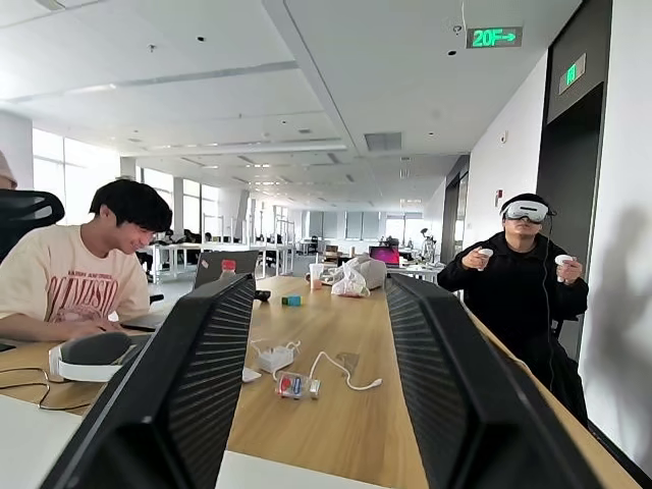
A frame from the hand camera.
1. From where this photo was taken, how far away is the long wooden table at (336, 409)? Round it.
53 centimetres
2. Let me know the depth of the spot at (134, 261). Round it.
104 centimetres
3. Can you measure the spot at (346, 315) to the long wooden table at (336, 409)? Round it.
64 centimetres
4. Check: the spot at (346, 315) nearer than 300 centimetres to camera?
Yes
